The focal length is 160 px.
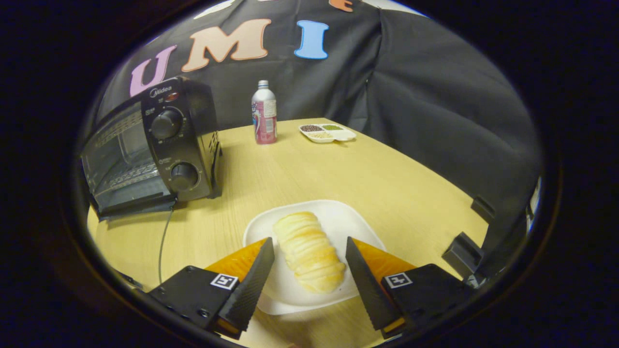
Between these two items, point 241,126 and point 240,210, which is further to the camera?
point 241,126

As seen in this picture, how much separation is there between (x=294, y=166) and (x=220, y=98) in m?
0.49

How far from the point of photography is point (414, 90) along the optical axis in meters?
0.52

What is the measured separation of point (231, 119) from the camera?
54.4 cm

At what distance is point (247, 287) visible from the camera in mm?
64

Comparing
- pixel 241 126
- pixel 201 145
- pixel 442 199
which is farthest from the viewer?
pixel 241 126

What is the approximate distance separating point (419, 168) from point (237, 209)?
1.336 ft

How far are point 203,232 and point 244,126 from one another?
562 mm

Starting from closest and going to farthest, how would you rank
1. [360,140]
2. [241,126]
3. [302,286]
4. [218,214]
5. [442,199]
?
1. [302,286]
2. [218,214]
3. [442,199]
4. [360,140]
5. [241,126]

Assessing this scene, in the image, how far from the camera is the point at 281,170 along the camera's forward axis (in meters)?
0.29

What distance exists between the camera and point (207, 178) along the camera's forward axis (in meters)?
0.18

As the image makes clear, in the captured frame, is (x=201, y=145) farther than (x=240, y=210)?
No

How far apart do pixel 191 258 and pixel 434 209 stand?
1.222ft

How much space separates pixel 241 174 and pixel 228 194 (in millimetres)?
63

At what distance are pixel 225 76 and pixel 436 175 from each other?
0.80 metres

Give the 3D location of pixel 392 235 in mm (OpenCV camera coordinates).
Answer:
(103, 82, 174)

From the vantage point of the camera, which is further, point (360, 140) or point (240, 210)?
point (360, 140)

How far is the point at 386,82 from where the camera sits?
603mm

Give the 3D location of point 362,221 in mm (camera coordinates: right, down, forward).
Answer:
(62, 58, 183)

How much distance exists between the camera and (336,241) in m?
0.17

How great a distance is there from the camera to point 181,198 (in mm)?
166

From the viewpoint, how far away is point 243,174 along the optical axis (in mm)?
279

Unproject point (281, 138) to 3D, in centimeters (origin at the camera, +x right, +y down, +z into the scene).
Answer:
(-9.2, -14.3, 45.1)
